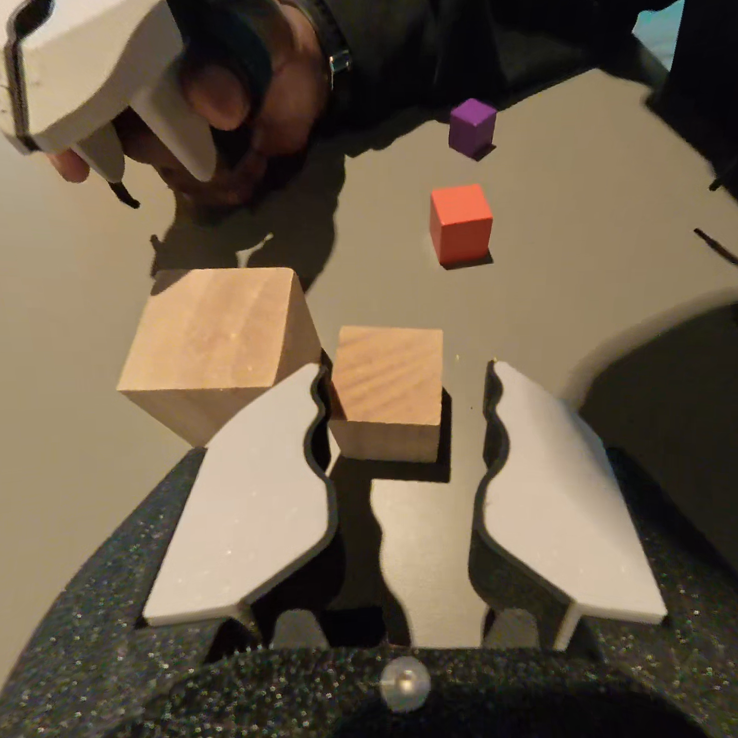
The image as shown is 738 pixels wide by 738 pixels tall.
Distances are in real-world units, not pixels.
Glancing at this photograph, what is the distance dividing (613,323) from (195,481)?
19.1cm

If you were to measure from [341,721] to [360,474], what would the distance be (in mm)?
122

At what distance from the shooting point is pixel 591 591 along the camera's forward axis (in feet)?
0.193

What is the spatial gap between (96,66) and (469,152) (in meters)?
0.199

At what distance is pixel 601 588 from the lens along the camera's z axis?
5.9 centimetres

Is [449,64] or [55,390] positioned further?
[449,64]

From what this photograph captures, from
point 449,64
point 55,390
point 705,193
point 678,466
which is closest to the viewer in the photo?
point 678,466

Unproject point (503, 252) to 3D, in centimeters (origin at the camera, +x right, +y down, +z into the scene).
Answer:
(7.2, -6.1, 22.2)

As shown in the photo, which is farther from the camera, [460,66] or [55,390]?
[460,66]

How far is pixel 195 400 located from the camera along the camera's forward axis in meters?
0.143

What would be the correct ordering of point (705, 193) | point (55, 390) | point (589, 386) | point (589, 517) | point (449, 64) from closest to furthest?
point (589, 517), point (589, 386), point (55, 390), point (705, 193), point (449, 64)

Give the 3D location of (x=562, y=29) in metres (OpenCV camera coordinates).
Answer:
(0.135, -0.232, 0.295)

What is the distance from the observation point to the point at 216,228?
0.826 feet

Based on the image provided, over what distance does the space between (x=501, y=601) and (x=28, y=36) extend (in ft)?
0.577

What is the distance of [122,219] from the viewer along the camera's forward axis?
262mm

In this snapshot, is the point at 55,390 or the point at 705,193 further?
the point at 705,193

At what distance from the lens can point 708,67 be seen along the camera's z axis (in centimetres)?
25.7

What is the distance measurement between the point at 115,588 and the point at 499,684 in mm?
58

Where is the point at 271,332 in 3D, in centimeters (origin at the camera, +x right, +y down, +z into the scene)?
(-3.2, -1.1, 14.5)

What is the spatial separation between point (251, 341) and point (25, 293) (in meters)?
0.169

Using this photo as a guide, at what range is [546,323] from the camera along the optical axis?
0.640 feet

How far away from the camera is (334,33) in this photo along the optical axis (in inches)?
9.62

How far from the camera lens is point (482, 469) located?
0.161m
